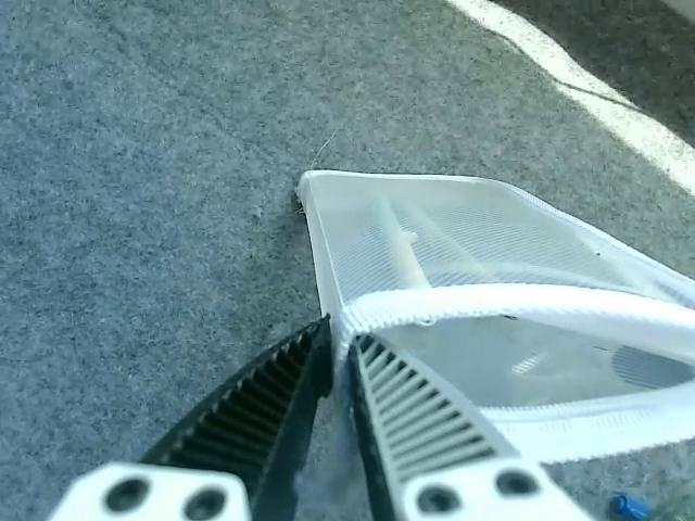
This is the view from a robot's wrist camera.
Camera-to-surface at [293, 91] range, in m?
Approximately 0.333 meters.
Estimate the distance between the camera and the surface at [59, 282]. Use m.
Looks like 0.286 meters.
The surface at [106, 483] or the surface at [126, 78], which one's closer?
The surface at [106, 483] is closest.
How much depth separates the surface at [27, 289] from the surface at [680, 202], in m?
The surface at [680, 202] is 0.055 meters farther back.
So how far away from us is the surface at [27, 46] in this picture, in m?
About 0.322 meters.
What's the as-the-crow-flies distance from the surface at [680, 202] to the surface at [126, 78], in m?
My estimate is 0.383 meters.
